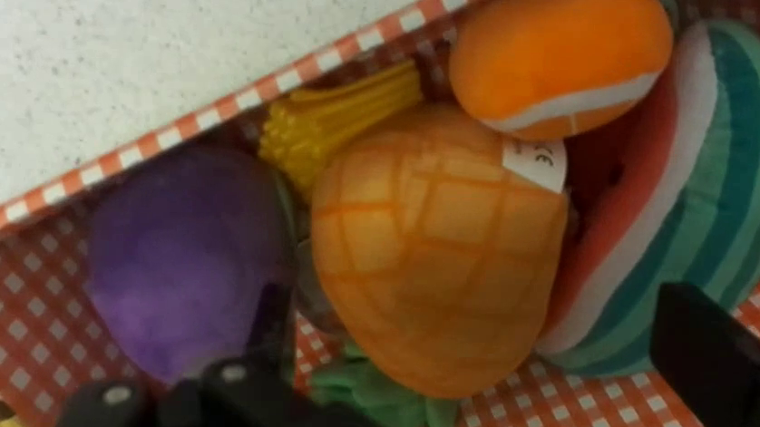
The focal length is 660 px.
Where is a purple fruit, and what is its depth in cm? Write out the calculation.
Pixel: (182, 265)
Edges: (87, 268), (294, 260)
Apparent size = √((294 - 87)² + (268 - 260)²) = 207 px
Real size ≈ 6.7 cm
Distance = focal length · real size / apparent size = 660 · 6.7 / 207 = 21.4 cm
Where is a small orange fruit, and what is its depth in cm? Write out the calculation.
Pixel: (559, 47)
Edges: (453, 92), (669, 20)
Apparent size = √((669 - 453)² + (92 - 20)²) = 228 px
Real size ≈ 5.8 cm
Distance = focal length · real size / apparent size = 660 · 5.8 / 228 = 16.8 cm
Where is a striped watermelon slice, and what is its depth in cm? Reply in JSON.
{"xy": [726, 202], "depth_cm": 18.3}
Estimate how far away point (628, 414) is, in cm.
24.6
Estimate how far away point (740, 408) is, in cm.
12.6
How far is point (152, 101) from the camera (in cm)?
25.5
